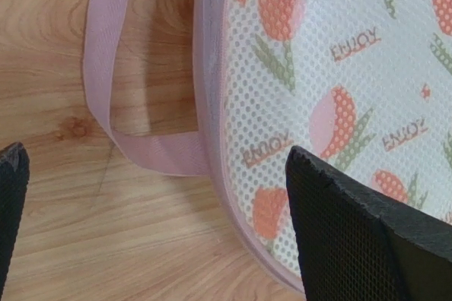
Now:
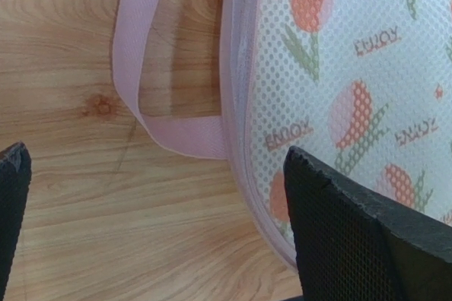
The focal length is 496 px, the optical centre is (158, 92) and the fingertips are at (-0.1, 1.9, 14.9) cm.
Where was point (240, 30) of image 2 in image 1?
[210, 43]
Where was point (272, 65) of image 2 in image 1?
[245, 78]
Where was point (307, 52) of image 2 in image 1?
[280, 61]
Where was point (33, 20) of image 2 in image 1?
out of view
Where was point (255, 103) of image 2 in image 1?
[229, 119]
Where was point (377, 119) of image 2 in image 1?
[361, 125]
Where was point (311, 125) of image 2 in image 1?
[291, 138]
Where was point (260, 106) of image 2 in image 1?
[235, 121]
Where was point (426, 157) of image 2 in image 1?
[417, 160]
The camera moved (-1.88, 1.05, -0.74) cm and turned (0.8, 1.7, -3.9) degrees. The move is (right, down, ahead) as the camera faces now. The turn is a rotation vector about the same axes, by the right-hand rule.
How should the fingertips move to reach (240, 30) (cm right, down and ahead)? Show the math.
Match in image 1: (210, 43)
Lens distortion: small
With the camera's turn undone = (210, 43) rotated by (-0.8, -1.7, 3.9) degrees = (198, 53)
Shift in x = 198 - 240 = -42 px
Pixels from centre = 198 - 158 = 40 px
Depth = (focal length × move right - pixels from centre × move ahead) / shift = (496 × (-1.88) - 40 × (-0.74)) / (-42) = (-932.48 - (-29.6)) / (-42) = -902.88 / (-42) = 21.5 cm
Right of the camera = (x - centre x) × depth / focal length = (240 - 158) × 21.5 / 496 = 3.6 cm
Down from the camera = (y - centre y) × depth / focal length = (30 - 92) × 21.5 / 496 = -2.7 cm
Offset = (right, down, depth) - fingertips = (3.6, -2.7, 21.5) - (-0.1, 1.9, 14.9) = (3.7, -4.6, 6.6) cm
Would closing now pinch that exact spot? no
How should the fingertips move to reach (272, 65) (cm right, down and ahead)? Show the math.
Match in image 1: (245, 78)
Lens distortion: small
With the camera's turn undone = (245, 78) rotated by (-0.8, -1.7, 3.9) degrees = (230, 90)
Shift in x = 230 - 272 = -42 px
Pixels from centre = 230 - 158 = 72 px
Depth = (focal length × move right - pixels from centre × move ahead) / shift = (496 × (-1.88) - 72 × (-0.74)) / (-42) = (-932.48 - (-53.28)) / (-42) = -879.2 / (-42) = 20.9 cm
Right of the camera = (x - centre x) × depth / focal length = (272 - 158) × 20.9 / 496 = 4.8 cm
Down from the camera = (y - centre y) × depth / focal length = (65 - 92) × 20.9 / 496 = -1.1 cm
Offset = (right, down, depth) - fingertips = (4.8, -1.1, 20.9) - (-0.1, 1.9, 14.9) = (4.9, -3.0, 6.0) cm
Would closing now pinch that exact spot? no
